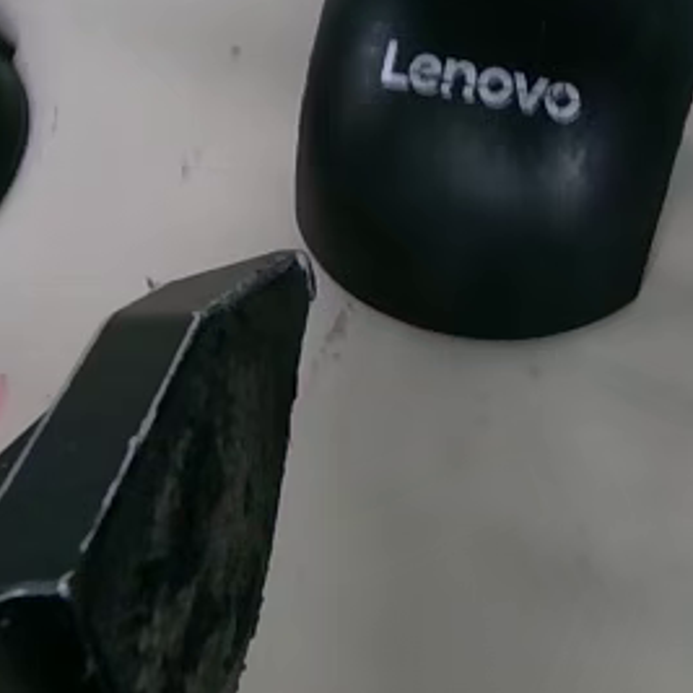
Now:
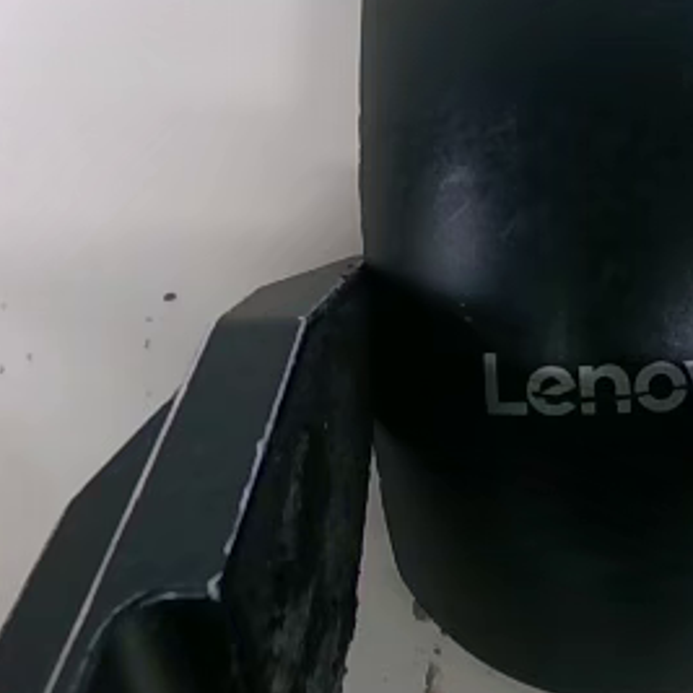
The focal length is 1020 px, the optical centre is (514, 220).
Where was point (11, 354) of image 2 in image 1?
[93, 103]
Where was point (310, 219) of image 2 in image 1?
hidden
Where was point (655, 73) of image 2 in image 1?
out of view
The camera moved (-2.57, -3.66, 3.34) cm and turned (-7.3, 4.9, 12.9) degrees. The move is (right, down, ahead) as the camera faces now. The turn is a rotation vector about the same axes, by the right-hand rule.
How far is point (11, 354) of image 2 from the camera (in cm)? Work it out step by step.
Same point in image 1: (93, 103)
Lens distortion: small
Without the rotation = (93, 103) rotated by (7.3, -4.9, -12.9) degrees = (-53, 76)
Shift in y = 76 - 354 = -278 px
Pixels from centre = 76 - 220 = -144 px
Depth = (focal length · move down - pixels from centre · move ahead) / shift = (1020 · (-3.66) - (-144) · 3.34) / (-278) = (-3733.2 - (-480.96)) / (-278) = -3252.24 / (-278) = 11.7 cm
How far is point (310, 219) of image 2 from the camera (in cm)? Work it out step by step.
Same point in image 1: hidden, so can't triangulate
Estimated depth ≈ 12.2 cm
